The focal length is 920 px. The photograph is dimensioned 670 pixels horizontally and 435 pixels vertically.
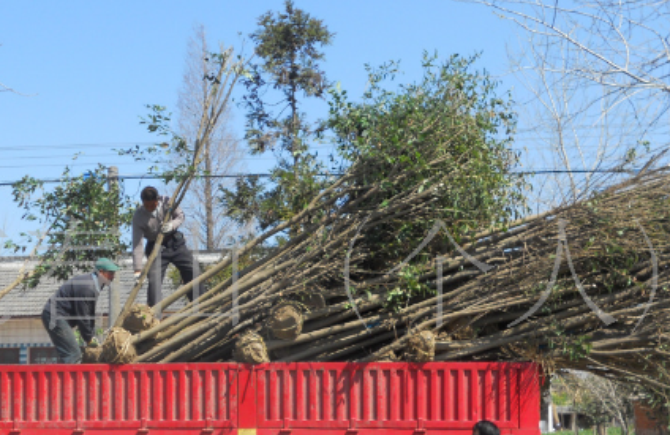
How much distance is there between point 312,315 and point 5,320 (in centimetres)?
1484

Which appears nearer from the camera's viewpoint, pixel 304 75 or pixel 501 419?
pixel 501 419

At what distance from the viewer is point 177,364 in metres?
8.55

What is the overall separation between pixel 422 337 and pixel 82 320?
3805 mm

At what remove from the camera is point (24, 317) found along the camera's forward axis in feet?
72.5

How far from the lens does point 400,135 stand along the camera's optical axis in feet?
29.7

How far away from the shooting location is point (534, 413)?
830cm

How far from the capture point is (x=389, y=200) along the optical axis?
29.1 ft

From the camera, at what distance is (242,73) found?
9839mm

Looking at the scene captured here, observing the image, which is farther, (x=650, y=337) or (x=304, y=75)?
(x=304, y=75)

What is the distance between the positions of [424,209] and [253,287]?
1.87 metres

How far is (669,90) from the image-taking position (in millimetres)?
9108

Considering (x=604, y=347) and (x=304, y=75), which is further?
(x=304, y=75)

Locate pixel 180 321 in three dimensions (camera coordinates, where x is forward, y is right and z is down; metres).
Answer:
(9.33, -1.57, 1.06)

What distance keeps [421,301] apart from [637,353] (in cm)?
203

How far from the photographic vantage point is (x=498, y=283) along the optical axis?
860 cm

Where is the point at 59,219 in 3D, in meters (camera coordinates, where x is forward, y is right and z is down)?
(12.37, -3.73, 0.02)

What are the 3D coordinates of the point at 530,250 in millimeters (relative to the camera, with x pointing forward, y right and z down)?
(8662, 1831, 311)

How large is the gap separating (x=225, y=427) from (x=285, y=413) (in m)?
0.56

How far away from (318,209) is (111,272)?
7.67ft

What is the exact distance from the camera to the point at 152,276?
34.8 feet
